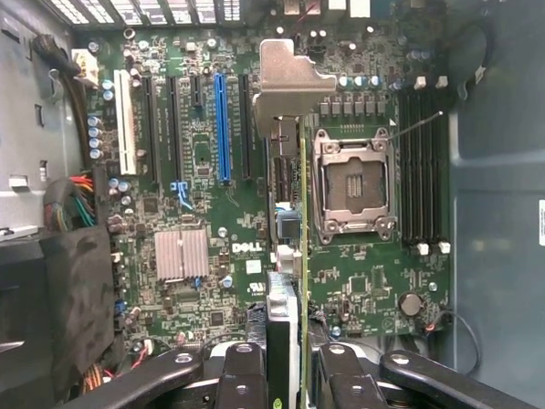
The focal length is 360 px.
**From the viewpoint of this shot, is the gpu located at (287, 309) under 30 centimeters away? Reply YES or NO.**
YES.

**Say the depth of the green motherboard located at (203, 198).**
About 31.8 centimeters.

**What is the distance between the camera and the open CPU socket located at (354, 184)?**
Maybe 32.7 centimeters.

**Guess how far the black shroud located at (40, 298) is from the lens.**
It's about 19.5 centimeters away.

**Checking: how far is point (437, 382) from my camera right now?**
It's roughly 8.8 centimeters from the lens.

